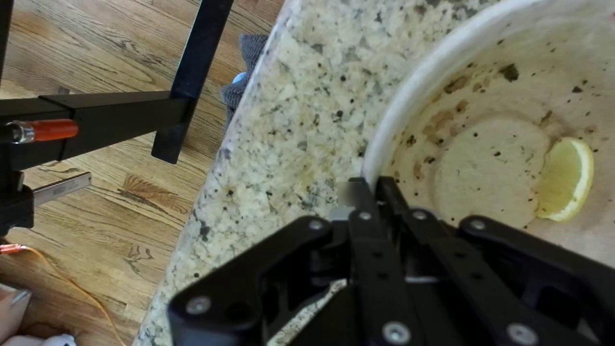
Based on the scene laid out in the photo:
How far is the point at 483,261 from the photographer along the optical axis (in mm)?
95

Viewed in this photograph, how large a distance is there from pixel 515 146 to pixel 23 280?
1.632 meters

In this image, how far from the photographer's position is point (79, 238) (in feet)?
4.112

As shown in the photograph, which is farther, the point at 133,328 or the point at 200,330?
the point at 133,328

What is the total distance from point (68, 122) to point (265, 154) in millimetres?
313

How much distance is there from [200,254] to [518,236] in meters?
0.204

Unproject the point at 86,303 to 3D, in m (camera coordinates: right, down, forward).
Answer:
(-0.830, 0.482, 1.310)

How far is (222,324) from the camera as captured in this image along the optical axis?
0.272 feet

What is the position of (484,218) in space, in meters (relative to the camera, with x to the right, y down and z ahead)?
(0.060, 0.015, 0.122)

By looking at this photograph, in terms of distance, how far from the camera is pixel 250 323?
0.283 ft

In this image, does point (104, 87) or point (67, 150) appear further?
point (104, 87)

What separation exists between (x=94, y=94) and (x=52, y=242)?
3.071 feet

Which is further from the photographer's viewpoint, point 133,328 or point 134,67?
point 133,328

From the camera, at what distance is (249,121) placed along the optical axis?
0.232 m

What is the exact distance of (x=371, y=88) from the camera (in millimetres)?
228

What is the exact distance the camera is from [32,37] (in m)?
1.091

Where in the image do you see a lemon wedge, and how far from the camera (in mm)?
(566,179), 206 mm

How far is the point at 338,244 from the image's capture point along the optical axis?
12.1 cm
